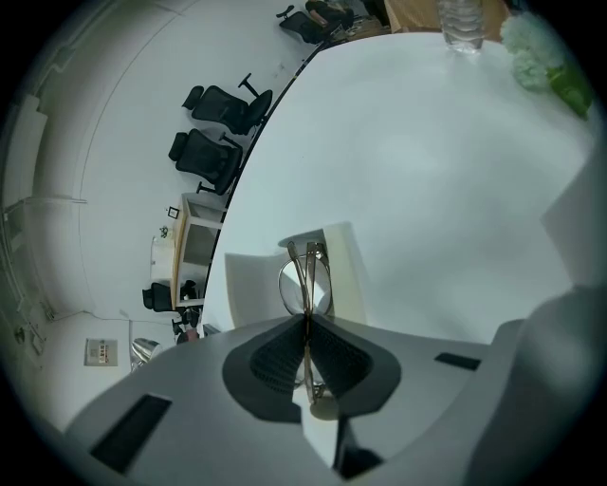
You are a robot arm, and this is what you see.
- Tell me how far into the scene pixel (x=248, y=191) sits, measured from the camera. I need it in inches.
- 8.8 in
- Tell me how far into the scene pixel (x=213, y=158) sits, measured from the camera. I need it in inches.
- 52.9 in
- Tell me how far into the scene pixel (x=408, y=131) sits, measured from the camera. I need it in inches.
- 3.6 in
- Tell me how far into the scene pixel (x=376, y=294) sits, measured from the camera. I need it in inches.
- 3.9 in
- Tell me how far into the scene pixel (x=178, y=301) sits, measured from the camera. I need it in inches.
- 41.2 in
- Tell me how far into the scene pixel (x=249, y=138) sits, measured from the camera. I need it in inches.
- 67.7 in
